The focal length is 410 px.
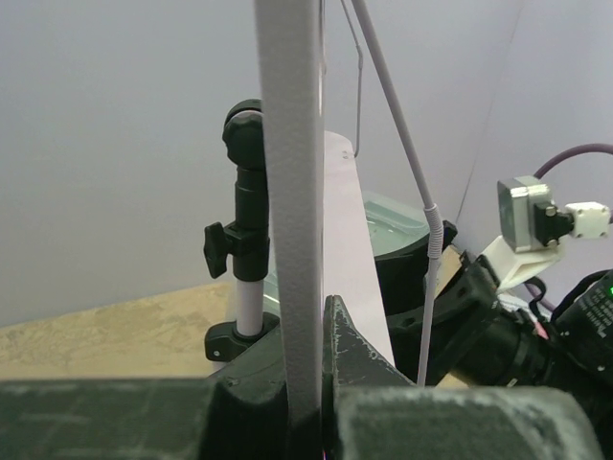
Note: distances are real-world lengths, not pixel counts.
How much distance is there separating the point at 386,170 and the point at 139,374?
63.1cm

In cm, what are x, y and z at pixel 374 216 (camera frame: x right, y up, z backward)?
(12.7, 2.5, -75.3)

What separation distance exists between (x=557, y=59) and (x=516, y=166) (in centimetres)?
23.9

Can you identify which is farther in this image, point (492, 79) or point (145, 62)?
point (492, 79)

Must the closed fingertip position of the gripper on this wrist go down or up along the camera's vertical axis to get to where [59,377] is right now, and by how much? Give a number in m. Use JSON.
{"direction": "down", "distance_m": 0.196}

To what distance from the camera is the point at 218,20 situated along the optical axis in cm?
64.2

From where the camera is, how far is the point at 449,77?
2.896 feet

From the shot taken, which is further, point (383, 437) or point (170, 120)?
point (170, 120)

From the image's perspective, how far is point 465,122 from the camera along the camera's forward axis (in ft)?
3.175

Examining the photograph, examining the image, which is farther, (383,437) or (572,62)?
(572,62)

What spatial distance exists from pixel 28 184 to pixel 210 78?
0.312 meters

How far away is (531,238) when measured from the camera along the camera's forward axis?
23.8 cm

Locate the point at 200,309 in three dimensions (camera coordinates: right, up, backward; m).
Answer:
(-0.198, -0.150, -0.801)

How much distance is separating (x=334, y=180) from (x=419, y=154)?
671mm

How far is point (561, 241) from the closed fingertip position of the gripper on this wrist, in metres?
0.171

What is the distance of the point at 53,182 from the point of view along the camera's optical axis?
65.7 cm

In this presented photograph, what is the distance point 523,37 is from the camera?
2.846 ft

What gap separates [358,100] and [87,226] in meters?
0.528

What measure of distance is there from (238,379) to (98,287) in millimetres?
783

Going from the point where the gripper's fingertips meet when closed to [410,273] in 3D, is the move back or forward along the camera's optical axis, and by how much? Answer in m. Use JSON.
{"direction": "forward", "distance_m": 0.168}

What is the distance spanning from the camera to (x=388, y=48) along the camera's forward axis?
2.576 feet

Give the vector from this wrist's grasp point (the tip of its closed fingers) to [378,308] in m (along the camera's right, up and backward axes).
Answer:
(0.033, -0.018, -0.075)

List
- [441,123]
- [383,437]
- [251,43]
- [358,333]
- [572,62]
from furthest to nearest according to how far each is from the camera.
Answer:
[441,123], [572,62], [251,43], [358,333], [383,437]

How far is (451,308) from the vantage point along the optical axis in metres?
0.219

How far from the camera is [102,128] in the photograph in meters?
0.649

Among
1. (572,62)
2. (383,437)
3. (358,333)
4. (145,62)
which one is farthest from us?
(572,62)

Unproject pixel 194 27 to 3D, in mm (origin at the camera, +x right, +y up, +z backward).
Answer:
(-165, 303, -634)
